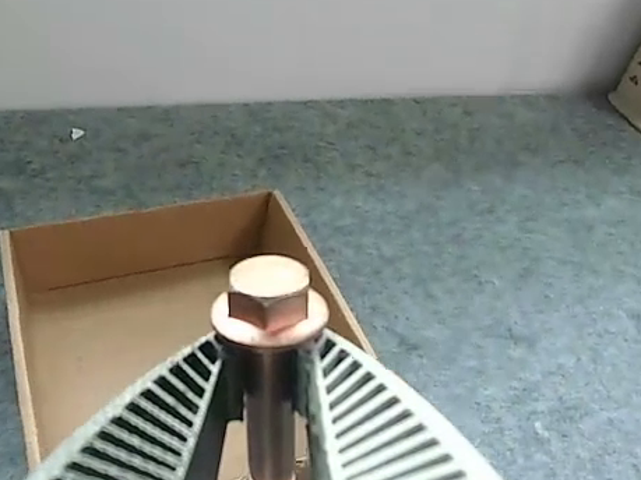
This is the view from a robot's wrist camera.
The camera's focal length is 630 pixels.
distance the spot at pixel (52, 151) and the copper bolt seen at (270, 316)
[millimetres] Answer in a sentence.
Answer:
The distance separating the spot at pixel (52, 151) and the copper bolt seen at (270, 316) is roughly 363 mm.
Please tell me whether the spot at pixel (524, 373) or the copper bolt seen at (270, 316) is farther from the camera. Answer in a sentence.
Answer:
Of the spot at pixel (524, 373) and the copper bolt seen at (270, 316), the one farther from the camera is the spot at pixel (524, 373).
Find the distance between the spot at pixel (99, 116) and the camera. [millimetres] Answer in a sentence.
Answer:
The camera is separated from the spot at pixel (99, 116) by 461 mm.
